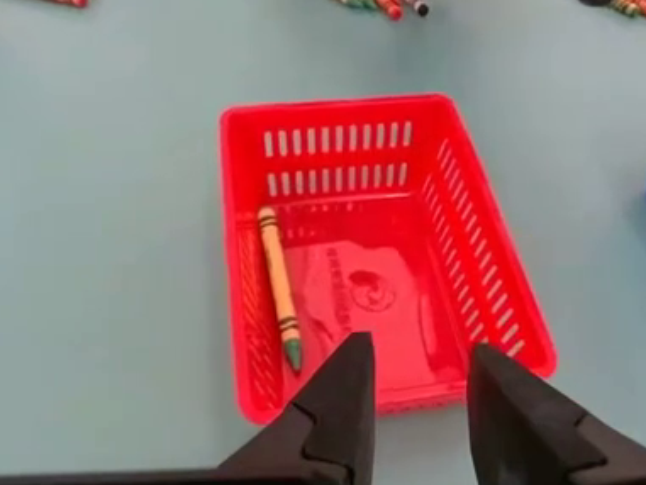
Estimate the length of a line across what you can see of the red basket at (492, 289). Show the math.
Physical size ≈ 11.3 cm
Opposite edges: (227, 266), (512, 243)
Size in the image = √((512 − 227)² + (266 − 243)²) = 286 px
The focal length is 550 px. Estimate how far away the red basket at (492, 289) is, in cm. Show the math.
Distance from the camera = focal length × physical size / size in the image = 550 × 11.3 / 286 = 21.7 cm
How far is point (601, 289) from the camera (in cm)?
29.1
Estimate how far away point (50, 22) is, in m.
0.371
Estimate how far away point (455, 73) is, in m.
0.381
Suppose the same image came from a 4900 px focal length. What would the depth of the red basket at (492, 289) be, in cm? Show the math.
Distance from the camera = focal length × physical size / size in the image = 4900 × 11.3 / 286 = 193.6 cm
